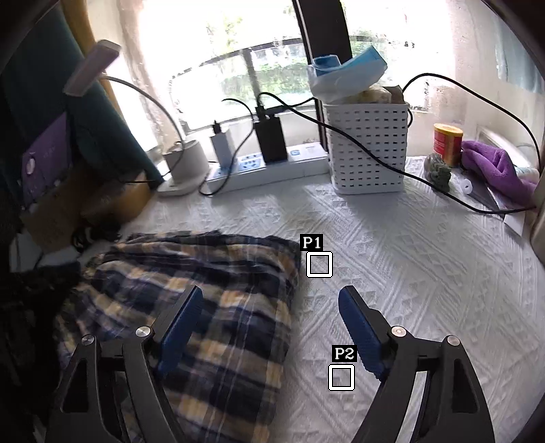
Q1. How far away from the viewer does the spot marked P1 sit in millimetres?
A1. around 190 mm

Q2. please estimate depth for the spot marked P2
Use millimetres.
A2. around 116 mm

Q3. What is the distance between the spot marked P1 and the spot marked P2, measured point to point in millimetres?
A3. around 104 mm

